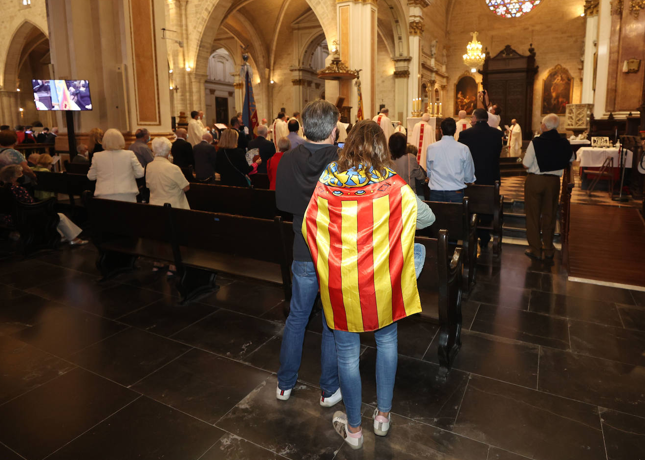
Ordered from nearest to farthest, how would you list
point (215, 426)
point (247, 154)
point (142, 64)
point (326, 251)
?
point (326, 251) < point (215, 426) < point (247, 154) < point (142, 64)

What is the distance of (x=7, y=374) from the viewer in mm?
3042

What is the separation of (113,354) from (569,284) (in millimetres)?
4234

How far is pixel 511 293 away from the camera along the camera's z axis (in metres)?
4.38

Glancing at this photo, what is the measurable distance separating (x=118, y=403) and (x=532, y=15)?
1000 inches

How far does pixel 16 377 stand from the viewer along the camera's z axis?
301cm

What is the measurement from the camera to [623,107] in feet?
39.2

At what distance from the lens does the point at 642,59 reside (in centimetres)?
1146

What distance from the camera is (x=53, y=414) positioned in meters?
2.62

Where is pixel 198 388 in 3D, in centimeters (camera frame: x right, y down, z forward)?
(-78, 99, 285)

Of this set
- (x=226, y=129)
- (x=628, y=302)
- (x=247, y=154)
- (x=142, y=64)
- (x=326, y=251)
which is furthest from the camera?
(x=142, y=64)

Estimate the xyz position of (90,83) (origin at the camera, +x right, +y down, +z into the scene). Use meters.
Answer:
(-4.27, -2.69, 8.35)

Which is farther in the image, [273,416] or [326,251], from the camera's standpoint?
[273,416]

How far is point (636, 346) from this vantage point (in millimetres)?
3300

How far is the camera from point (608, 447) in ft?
7.48

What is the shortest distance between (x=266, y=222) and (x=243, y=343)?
0.95m

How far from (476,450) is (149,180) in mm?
3943

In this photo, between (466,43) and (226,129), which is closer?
(226,129)

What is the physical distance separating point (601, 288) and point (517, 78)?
20714 mm

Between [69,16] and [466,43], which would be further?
[466,43]

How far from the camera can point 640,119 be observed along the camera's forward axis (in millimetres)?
10133

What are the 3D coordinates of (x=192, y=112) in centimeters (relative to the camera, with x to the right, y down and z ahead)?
(-301, -271, 1050)

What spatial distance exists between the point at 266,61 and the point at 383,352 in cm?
2375
